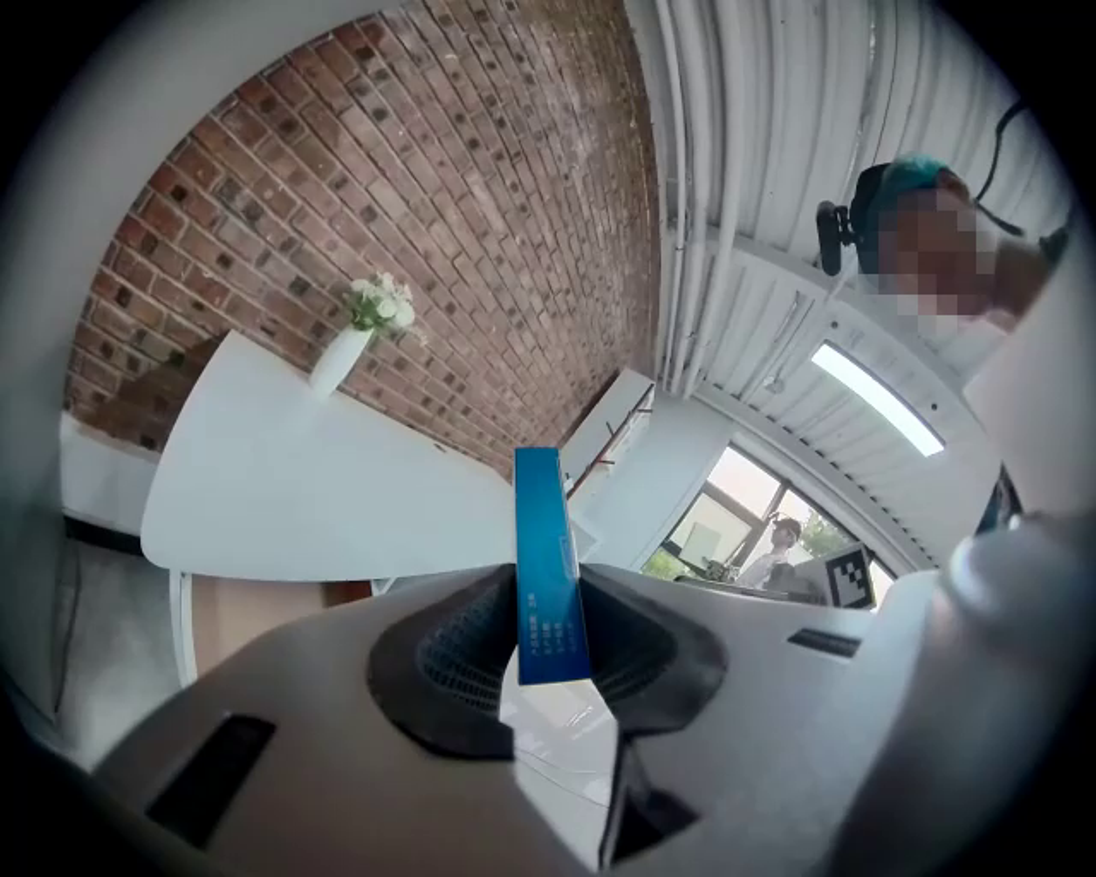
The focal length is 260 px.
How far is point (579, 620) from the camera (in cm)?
8.6
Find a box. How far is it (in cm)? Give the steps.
Position in the image: (545, 576)
Endpoints: (518, 566), (578, 564)
Span in the image = sqrt((578 - 518)^2 + (566 - 564)^2) = 60 px
Real span ≈ 2.4 cm
Depth = focal length * real span / span in the image = 260 * 2.4 / 60 = 10.4 cm
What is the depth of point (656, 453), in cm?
270.0
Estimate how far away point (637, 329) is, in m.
1.791
